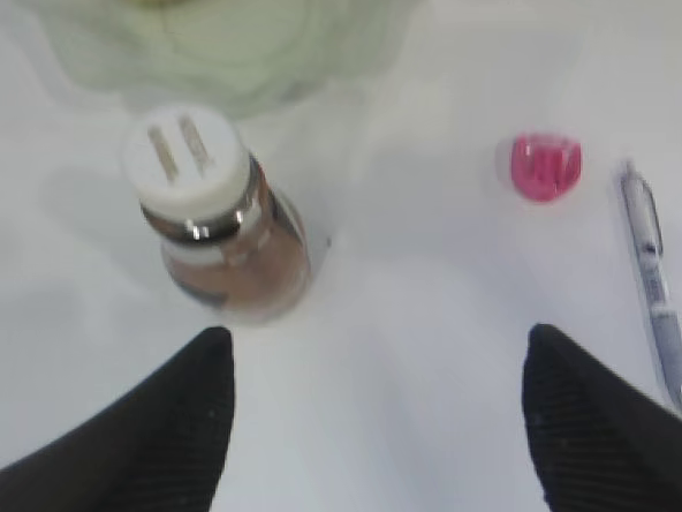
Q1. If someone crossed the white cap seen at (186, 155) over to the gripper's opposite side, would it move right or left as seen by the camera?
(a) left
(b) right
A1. b

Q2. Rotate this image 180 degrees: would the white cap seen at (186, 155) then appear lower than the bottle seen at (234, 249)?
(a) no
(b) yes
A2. b

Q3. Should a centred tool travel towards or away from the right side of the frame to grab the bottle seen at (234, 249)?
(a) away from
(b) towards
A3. a

